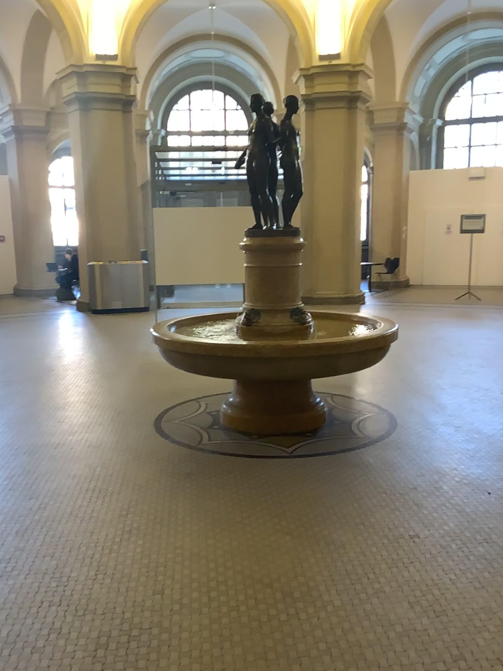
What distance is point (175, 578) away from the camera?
2880 mm

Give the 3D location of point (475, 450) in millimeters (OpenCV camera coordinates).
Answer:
(1517, 778, 4432)

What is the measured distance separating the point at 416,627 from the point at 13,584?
172cm

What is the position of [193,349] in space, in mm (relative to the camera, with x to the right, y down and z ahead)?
(-408, 96, 4558)

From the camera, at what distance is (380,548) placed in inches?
124

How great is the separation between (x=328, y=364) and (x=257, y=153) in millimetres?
1727

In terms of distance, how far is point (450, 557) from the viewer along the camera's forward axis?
3.04 metres

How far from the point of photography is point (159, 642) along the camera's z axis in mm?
2427

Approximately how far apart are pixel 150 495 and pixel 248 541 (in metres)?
0.82

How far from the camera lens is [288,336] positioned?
15.2ft

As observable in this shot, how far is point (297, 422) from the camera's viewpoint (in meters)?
4.98

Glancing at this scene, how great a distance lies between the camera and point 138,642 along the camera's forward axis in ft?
7.97

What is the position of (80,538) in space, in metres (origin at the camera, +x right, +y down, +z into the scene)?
(-0.86, 1.03, 3.26)

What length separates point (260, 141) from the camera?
194 inches

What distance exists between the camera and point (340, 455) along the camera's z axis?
14.6ft

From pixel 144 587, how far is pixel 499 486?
219cm

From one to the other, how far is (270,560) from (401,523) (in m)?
0.79
